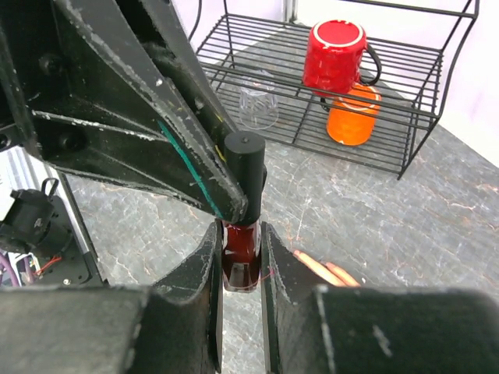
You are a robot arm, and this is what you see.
Suppose you stand behind the camera facing the same way. Which shoulder, right or left, is the red mug closer to?
Answer: right
To retreat from the red mug, should a gripper at the image's centre head right or left in the picture?
Answer: left
To spot the orange cup near the beginning of an edge-to-edge sweep of the photo, should the sweep begin at the right or left edge?
Answer: right
